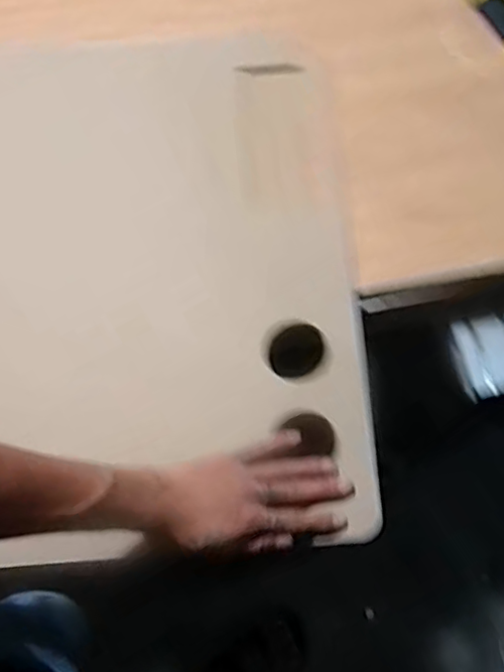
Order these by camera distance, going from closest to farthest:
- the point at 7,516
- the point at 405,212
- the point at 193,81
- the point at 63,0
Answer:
1. the point at 7,516
2. the point at 405,212
3. the point at 193,81
4. the point at 63,0

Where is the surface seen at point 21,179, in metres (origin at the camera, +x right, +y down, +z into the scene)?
(-0.260, -0.175, 0.754)

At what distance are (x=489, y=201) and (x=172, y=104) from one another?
1.263 feet

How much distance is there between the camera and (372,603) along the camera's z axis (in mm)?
1266

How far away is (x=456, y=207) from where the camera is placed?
689mm

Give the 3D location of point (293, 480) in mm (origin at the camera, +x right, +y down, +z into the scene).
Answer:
(39, 133, 553)

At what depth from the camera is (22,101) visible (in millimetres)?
781

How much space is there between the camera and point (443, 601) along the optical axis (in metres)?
1.265

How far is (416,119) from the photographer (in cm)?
74.8

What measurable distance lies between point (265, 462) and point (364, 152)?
1.263 ft

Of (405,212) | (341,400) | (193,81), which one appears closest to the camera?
(341,400)

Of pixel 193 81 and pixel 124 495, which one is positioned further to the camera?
pixel 193 81

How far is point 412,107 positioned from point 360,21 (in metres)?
0.142

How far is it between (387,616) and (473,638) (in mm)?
195

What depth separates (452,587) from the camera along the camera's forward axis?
1.266 meters

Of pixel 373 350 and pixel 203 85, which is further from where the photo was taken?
pixel 373 350

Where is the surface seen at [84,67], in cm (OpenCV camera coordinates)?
(-19.6, -31.5, 79.5)

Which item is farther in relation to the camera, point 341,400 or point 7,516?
point 341,400

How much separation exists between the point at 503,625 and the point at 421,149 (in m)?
1.051

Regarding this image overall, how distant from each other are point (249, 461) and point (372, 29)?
1.879 ft

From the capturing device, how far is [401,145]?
2.392 ft

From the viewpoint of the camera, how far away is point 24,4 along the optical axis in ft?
2.839

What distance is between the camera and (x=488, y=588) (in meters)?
1.256
